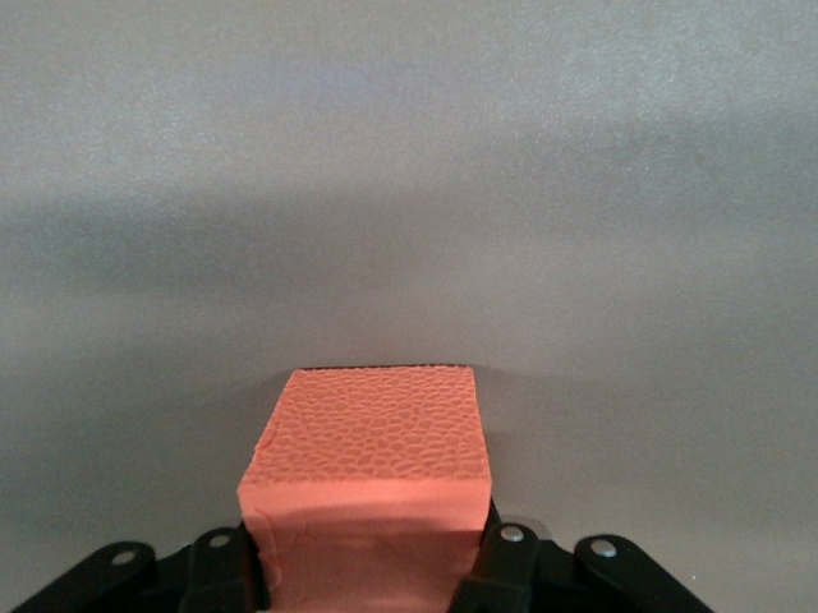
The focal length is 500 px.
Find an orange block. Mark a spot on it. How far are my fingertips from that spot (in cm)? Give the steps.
Where the fingertips would meet: pixel (379, 488), depth: about 16.4 cm
Orange block: pixel (364, 491), depth: about 11.3 cm
Ahead = object depth - fingertip depth = 11.3 - 16.4 = -5.1 cm
Right of the fingertips: about 0.0 cm
Down from the fingertips: about -1.8 cm
Total distance = sqrt(ahead^2 + right^2 + down^2) = sqrt((-5.1)^2 + 0.0^2 + (-1.8)^2) = 5.4 cm
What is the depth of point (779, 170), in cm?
13.9
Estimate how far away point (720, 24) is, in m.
0.127
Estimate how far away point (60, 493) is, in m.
0.178
